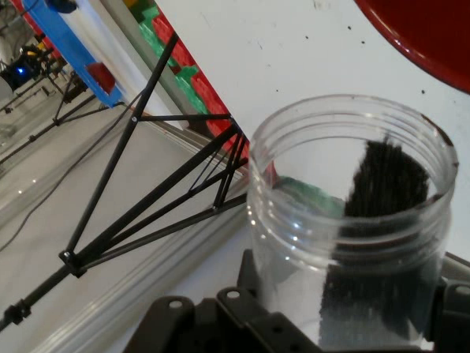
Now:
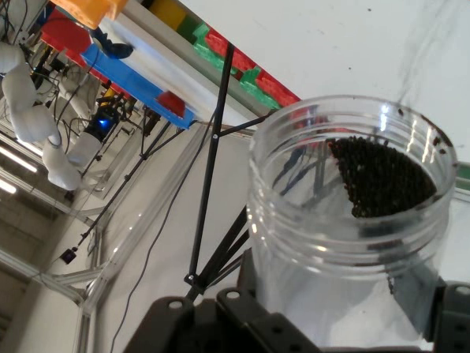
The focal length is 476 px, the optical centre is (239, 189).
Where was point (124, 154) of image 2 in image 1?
[37, 114]
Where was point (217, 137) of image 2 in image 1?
[136, 120]
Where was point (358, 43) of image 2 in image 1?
[290, 68]
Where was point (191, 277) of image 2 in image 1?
[67, 254]
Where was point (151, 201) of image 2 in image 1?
[51, 170]
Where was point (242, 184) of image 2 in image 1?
[151, 178]
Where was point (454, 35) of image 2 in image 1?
[372, 85]
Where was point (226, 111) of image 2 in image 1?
[152, 99]
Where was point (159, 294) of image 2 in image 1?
[30, 267]
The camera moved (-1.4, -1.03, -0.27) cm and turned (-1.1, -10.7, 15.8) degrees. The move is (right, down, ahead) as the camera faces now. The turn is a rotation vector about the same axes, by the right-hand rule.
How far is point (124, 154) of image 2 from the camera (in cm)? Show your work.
Match in image 1: (37, 114)
Lens distortion: small
With the camera's turn undone = (37, 114) rotated by (1.1, 10.7, -15.8) degrees = (121, 152)
Disparity in x = 121 − 124 = -3 px, too small to triangulate
Estimated depth ≈ 466.1 cm
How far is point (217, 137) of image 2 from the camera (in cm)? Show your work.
Match in image 1: (136, 120)
Lens distortion: small
With the camera's turn undone = (136, 120) rotated by (1.1, 10.7, -15.8) degrees = (210, 131)
Disparity in x = 210 − 217 = -7 px, too small to triangulate
Estimated depth ≈ 94.2 cm
